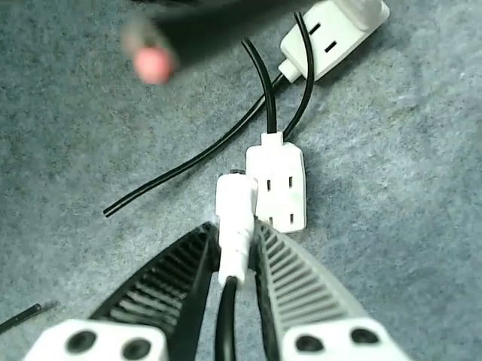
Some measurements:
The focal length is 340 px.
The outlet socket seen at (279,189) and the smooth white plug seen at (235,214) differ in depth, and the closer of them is the smooth white plug.
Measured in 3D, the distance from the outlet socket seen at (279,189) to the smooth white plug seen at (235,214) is 6.4 centimeters.
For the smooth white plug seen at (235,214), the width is 1.3 centimeters.
